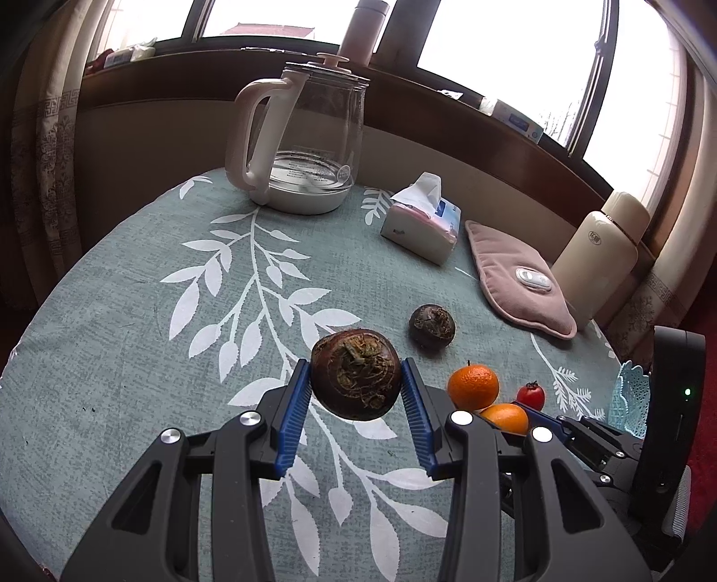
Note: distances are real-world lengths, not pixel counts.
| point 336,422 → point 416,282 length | 7 inches |
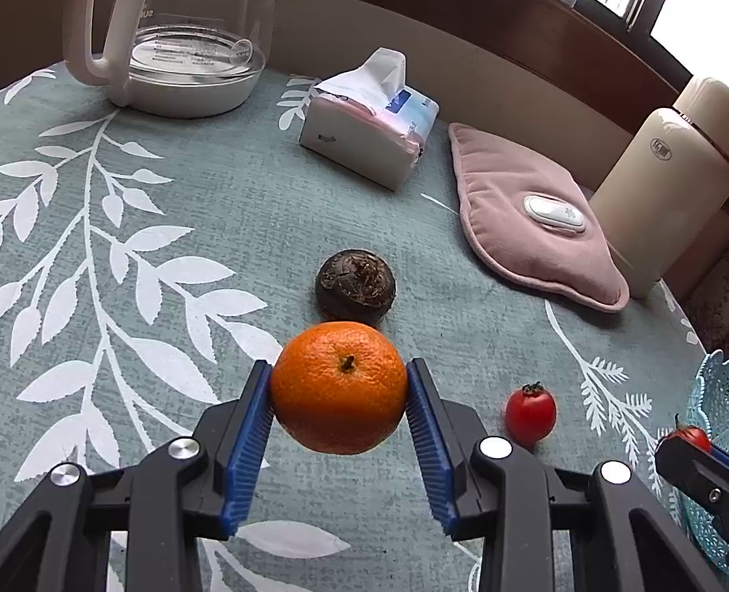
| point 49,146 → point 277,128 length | 7 inches |
